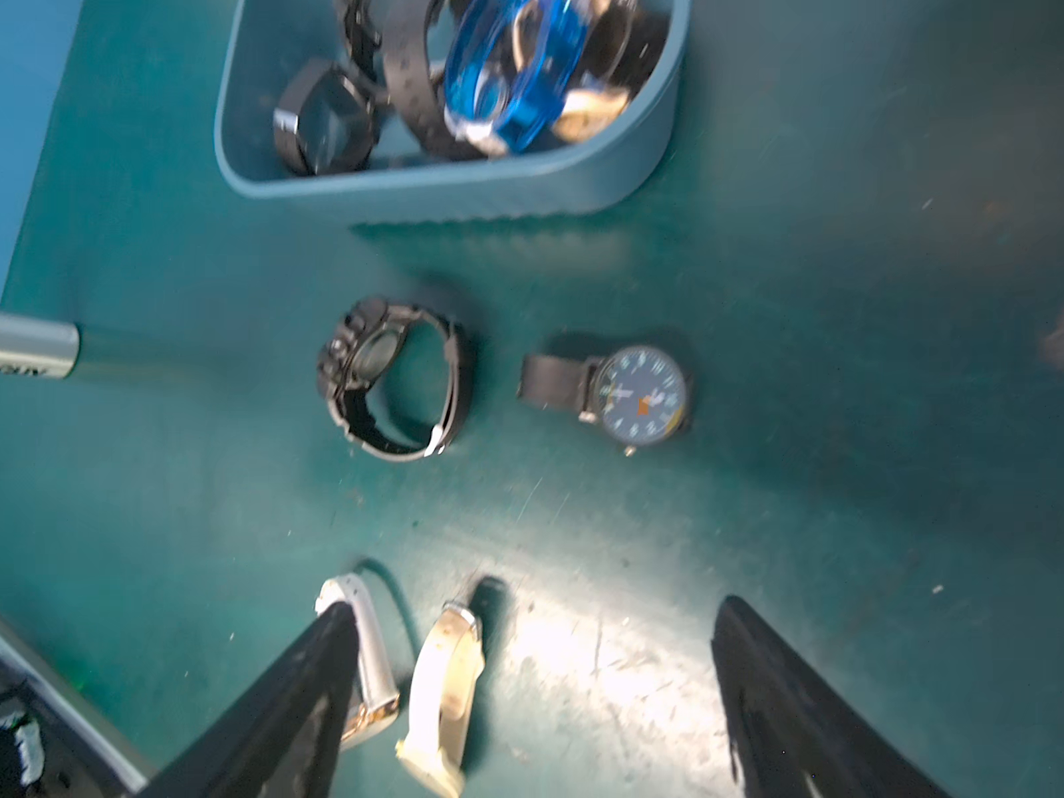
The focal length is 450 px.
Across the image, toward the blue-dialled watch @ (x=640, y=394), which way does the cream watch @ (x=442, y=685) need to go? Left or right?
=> Right
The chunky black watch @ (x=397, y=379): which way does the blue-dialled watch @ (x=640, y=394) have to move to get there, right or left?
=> Left
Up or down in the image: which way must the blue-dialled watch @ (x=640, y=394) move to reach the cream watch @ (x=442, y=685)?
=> Down
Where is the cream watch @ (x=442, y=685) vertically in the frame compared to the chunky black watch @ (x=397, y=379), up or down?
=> Down
